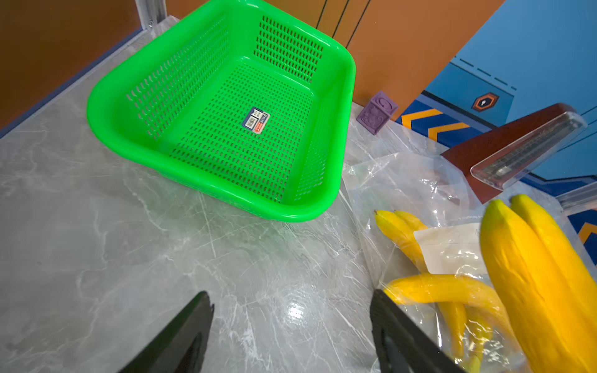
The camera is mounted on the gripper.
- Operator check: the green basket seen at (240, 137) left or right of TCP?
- left
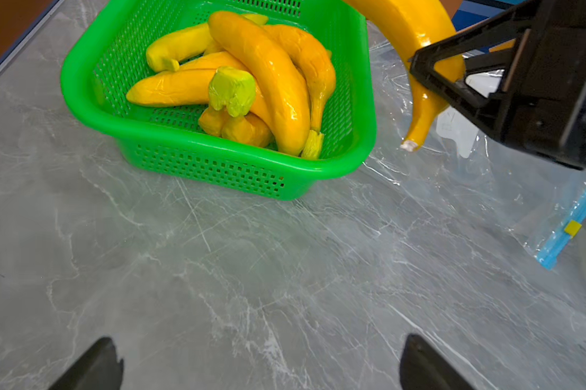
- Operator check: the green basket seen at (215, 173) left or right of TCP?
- left
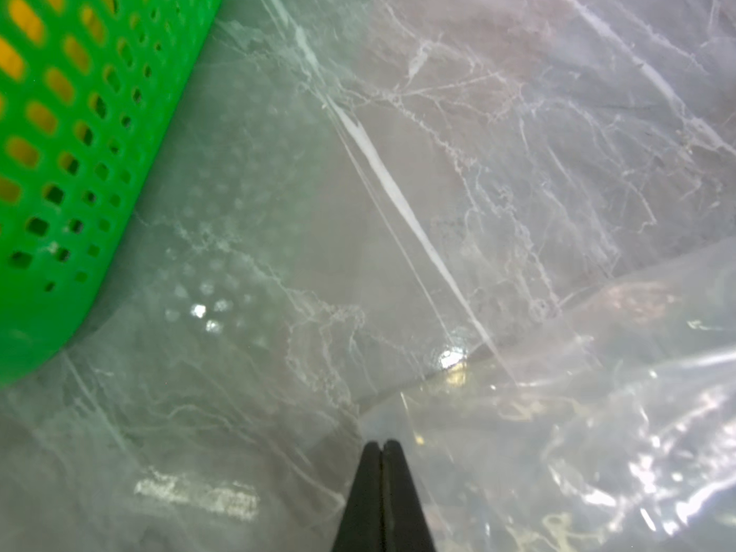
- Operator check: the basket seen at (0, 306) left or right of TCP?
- left
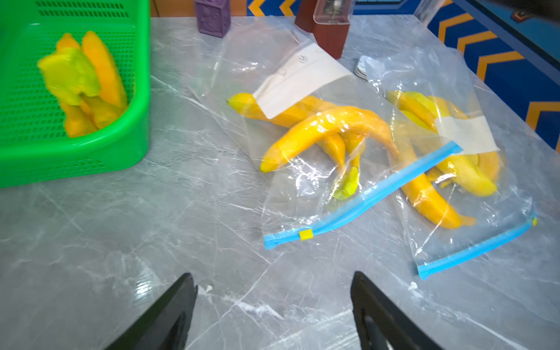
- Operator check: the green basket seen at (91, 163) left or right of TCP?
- left
